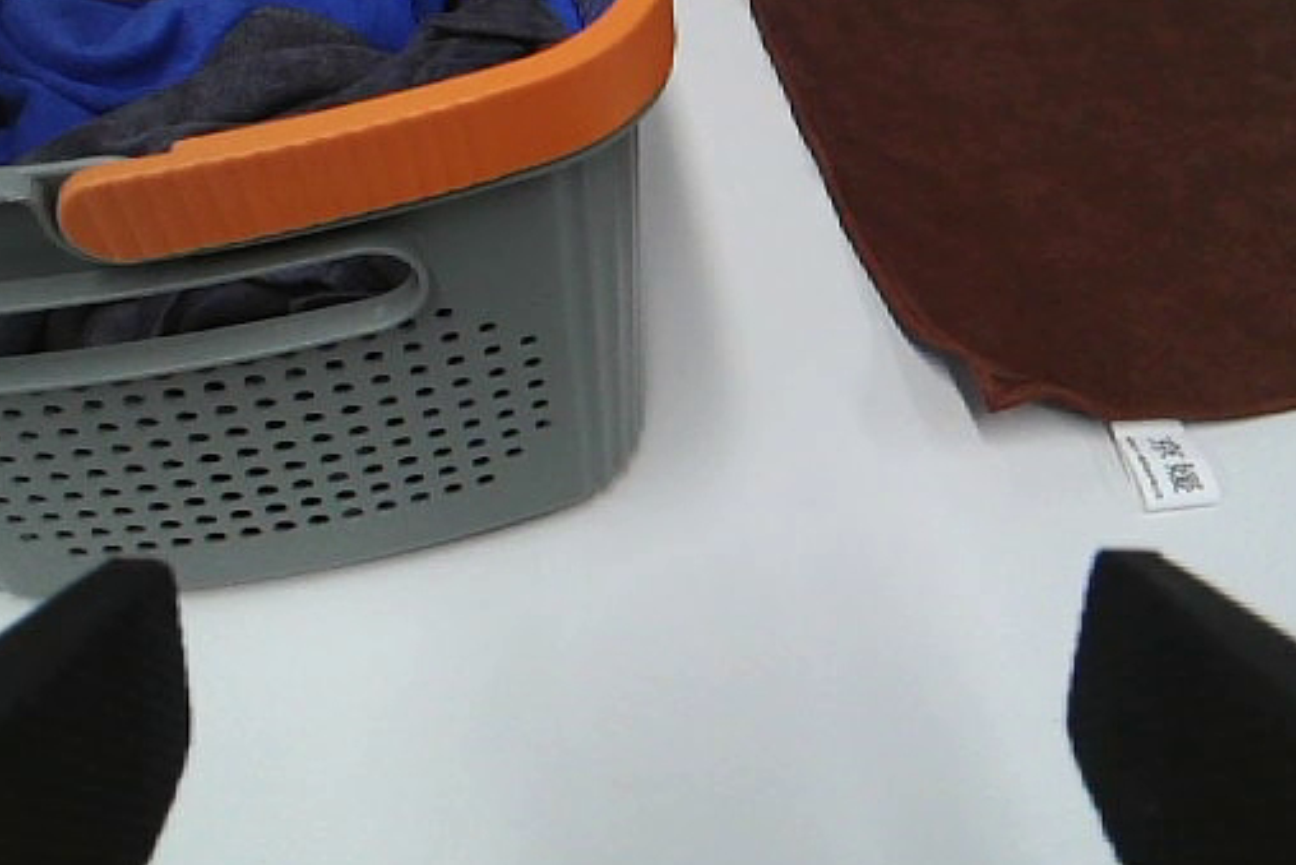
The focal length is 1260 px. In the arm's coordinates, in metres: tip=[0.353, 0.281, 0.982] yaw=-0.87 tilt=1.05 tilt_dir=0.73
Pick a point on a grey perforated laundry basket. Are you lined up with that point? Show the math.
Grey perforated laundry basket: pixel (276, 394)
Spot straight below the gripper: below the picture
Error right in the picture ≈ -0.096 m
Error up in the picture ≈ 0.141 m
Picture right, in the arm's axes = (cos(yaw), sin(yaw)) = (cos(-0.87), sin(-0.87)) = (0.645, -0.764)
Picture up, in the arm's axes = (-sin(yaw), cos(yaw)) = (0.764, 0.645)
Move = error right · picture right + error up · picture up = -0.096 · (0.645, -0.764) + 0.141 · (0.764, 0.645) = (0.046, 0.164) m
Target = tip + move = (0.353, 0.281) + (0.046, 0.164) = (0.399, 0.445) m
Length of the move = √(0.046² + 0.164²) = 0.170 m
Lined up (within 0.02 m)? 0.170 ≥ 0.02, so no
